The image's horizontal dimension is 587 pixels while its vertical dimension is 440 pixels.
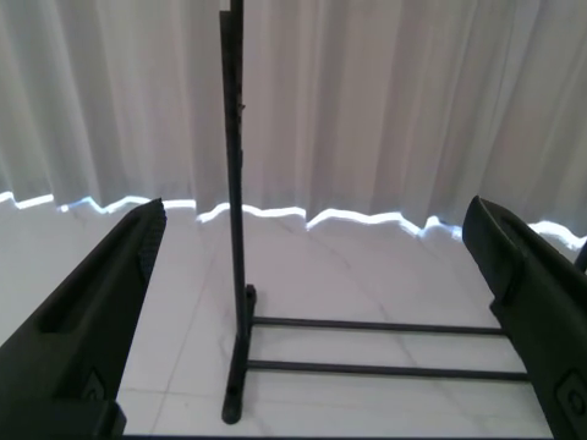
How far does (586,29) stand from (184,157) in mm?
1351

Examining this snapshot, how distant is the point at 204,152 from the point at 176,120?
0.145 meters

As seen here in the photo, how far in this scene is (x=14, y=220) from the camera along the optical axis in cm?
139.7

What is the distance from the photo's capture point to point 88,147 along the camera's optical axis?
139.6 cm

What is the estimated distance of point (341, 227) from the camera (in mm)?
1486

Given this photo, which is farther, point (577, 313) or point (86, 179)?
point (86, 179)

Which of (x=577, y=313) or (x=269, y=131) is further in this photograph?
(x=269, y=131)

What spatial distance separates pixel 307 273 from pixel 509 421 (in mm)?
635

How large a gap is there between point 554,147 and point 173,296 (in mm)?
1356

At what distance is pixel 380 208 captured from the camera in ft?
5.059

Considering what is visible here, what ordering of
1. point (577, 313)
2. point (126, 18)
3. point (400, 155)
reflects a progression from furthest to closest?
point (400, 155) → point (126, 18) → point (577, 313)

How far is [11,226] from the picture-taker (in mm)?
1362

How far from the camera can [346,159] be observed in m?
1.459

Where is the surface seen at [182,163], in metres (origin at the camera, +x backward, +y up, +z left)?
(-1.470, 0.212, 0.411)

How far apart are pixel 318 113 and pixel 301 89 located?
0.095 m

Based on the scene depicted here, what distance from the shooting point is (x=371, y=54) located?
4.137 ft

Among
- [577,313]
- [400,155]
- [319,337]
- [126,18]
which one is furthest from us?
[400,155]

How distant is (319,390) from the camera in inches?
34.81

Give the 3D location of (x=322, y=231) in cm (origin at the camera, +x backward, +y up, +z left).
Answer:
(-146.2, -4.3, -10.7)

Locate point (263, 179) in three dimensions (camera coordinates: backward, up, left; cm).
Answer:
(-149.5, 15.4, 11.1)

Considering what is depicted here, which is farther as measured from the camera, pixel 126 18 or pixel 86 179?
pixel 86 179

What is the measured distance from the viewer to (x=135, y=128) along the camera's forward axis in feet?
4.651

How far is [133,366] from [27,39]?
1.077 meters
